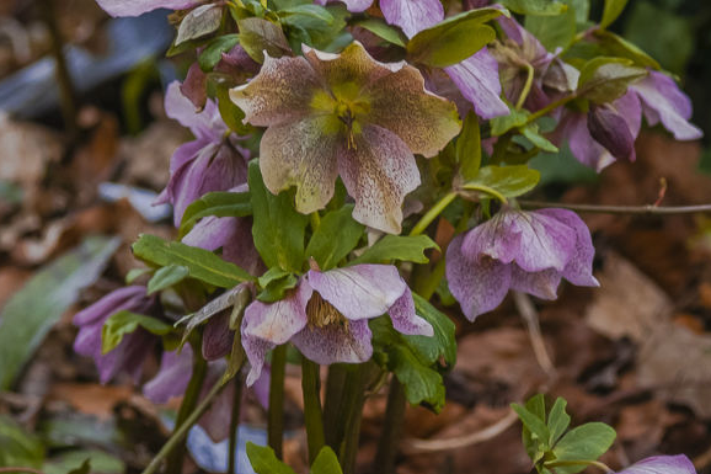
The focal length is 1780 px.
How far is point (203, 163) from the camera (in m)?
0.56
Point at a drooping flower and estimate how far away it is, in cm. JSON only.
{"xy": [345, 129], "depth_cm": 51.7}
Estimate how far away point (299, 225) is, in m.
0.52
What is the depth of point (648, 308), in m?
0.83
